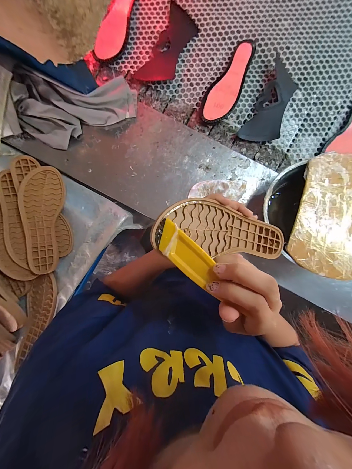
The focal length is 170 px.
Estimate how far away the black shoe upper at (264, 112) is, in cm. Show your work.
Endpoints: (279, 54), (238, 138)
True size ≈ 23.0 cm
Size in pixels = √((279 - 238)² + (138 - 54)²) = 93 px
Depth = focal length · true size / size in pixels = 170 · 23.0 / 93 = 42.0 cm
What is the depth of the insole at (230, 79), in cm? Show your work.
Endpoints: (254, 46), (203, 122)
True size ≈ 22.9 cm
Size in pixels = √((254 - 203)² + (122 - 46)²) = 92 px
Depth = focal length · true size / size in pixels = 170 · 22.9 / 92 = 42.3 cm
